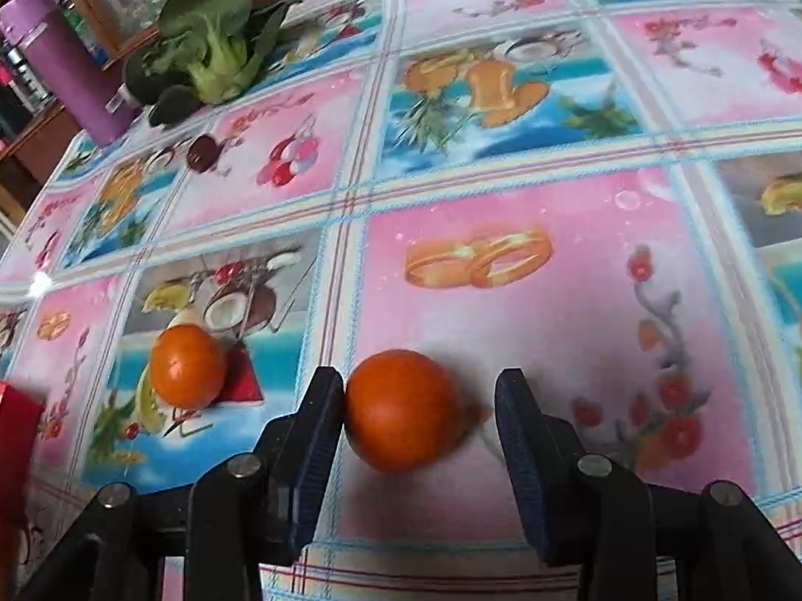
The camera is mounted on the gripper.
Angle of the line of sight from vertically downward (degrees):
38
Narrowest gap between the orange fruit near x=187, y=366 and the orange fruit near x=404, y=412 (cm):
6.6
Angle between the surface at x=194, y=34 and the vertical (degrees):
29
